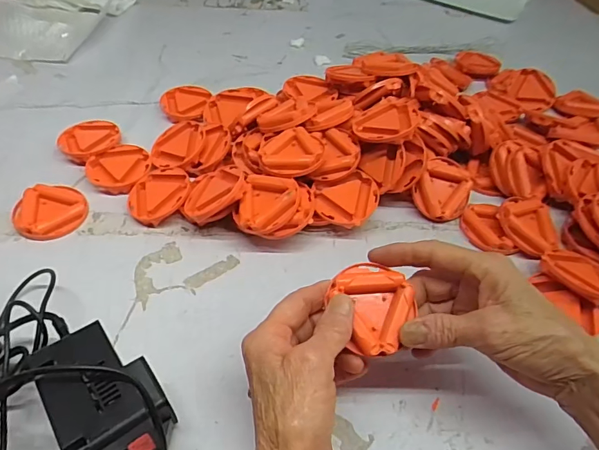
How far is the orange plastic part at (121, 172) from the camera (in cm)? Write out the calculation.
Endpoints: (84, 168), (149, 168)
True size ≈ 6.9 cm
Size in pixels = 149 - 84 = 65 px
Focal length ≈ 440 px
Depth = focal length · true size / size in pixels = 440 · 6.9 / 65 = 46.7 cm
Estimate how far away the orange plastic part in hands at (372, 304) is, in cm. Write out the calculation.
Endpoints: (369, 262), (369, 356)
True size ≈ 6.4 cm
Size in pixels = 356 - 262 = 94 px
Depth = focal length · true size / size in pixels = 440 · 6.4 / 94 = 30.0 cm
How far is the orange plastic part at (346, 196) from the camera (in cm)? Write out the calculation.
Endpoints: (314, 199), (379, 199)
True size ≈ 6.3 cm
Size in pixels = 379 - 314 = 65 px
Depth = focal length · true size / size in pixels = 440 · 6.3 / 65 = 42.6 cm
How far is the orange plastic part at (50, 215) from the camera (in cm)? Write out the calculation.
Endpoints: (12, 211), (88, 211)
True size ≈ 7.3 cm
Size in pixels = 88 - 12 = 76 px
Depth = focal length · true size / size in pixels = 440 · 7.3 / 76 = 42.3 cm
